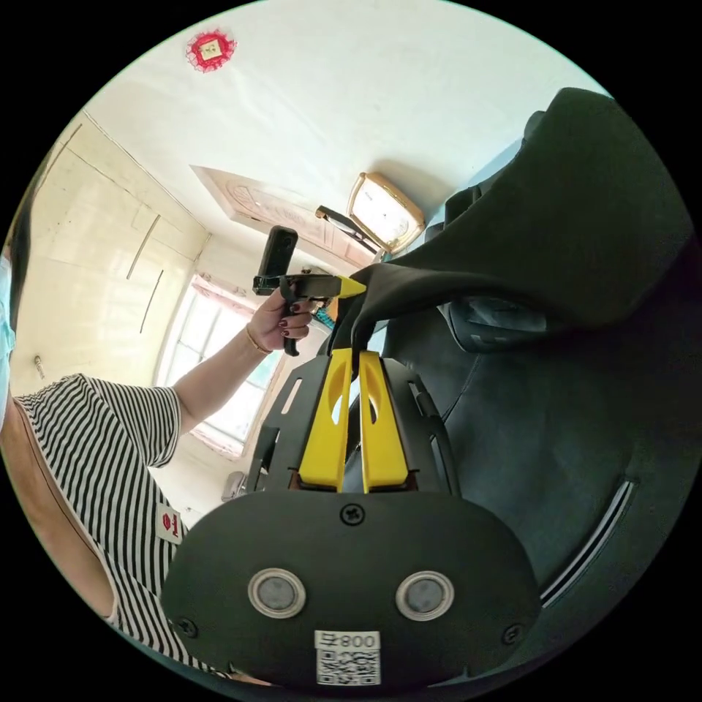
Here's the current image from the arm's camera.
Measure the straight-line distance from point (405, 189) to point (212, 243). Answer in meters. Looks like 3.55 m.
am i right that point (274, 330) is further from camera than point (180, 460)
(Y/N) N
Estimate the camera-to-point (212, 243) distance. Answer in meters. That's 2.71 m.
